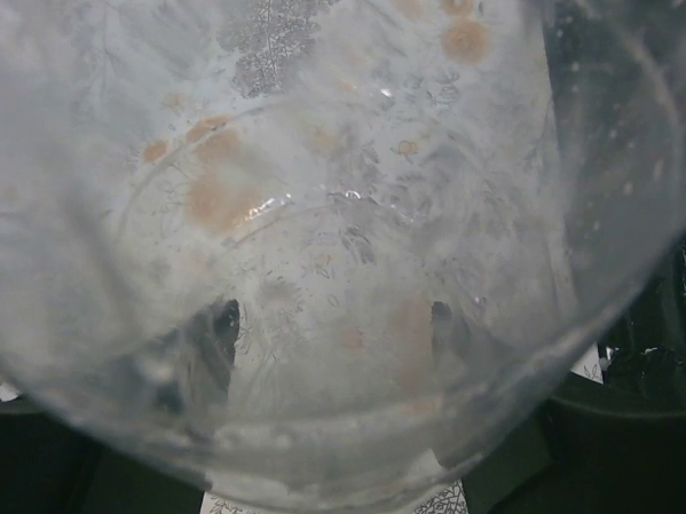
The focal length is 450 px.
the surface at (x=79, y=471) depth (from camera): 6.0 cm
the surface at (x=534, y=172) z distance from camera: 30.9 cm
more remote of the surface at (x=652, y=86) and the surface at (x=305, y=281): the surface at (x=652, y=86)
the surface at (x=142, y=115) distance from lens: 30.2 cm
straight-line distance the surface at (x=142, y=115) to the surface at (x=534, y=172): 27.1 cm
the surface at (x=669, y=302) distance from viewpoint: 28.7 cm
